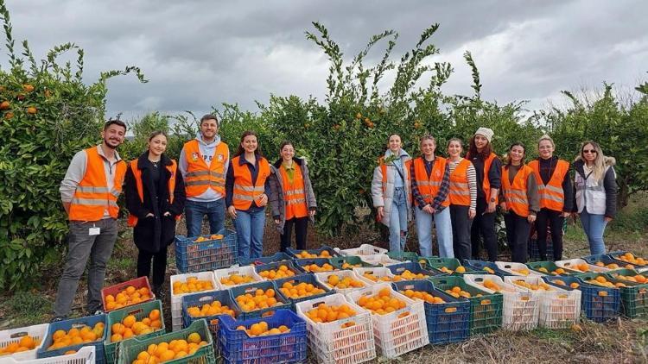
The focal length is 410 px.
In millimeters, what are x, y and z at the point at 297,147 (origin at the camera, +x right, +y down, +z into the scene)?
(-388, -502, 6004)

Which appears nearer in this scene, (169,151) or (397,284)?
(397,284)

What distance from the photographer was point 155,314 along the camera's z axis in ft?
11.0

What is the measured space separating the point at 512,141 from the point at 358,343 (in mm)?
5103

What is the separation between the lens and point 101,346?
9.34 feet

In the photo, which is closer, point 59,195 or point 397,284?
point 397,284

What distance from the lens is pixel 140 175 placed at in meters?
4.35

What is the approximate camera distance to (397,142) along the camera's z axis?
17.5 ft

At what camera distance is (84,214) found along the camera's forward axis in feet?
12.6

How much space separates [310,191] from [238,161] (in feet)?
3.32

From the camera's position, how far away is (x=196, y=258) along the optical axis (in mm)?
4371

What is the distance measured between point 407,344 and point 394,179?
253cm

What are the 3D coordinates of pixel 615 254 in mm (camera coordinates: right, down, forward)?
(3610, 904, 5055)

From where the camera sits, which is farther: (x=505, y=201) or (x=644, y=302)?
(x=505, y=201)

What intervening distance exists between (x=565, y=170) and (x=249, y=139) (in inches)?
164

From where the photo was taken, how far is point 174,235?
4.54 m

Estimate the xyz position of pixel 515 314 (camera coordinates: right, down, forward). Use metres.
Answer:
(1.70, 1.18, 3.62)

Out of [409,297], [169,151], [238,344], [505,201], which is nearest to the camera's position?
[238,344]

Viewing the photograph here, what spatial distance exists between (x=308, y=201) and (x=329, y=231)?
822 millimetres

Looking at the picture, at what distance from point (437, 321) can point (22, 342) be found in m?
3.13

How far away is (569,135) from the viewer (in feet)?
26.4

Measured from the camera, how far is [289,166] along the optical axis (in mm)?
5285

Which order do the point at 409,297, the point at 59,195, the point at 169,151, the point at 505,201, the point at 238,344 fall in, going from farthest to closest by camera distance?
the point at 169,151 > the point at 505,201 > the point at 59,195 > the point at 409,297 > the point at 238,344
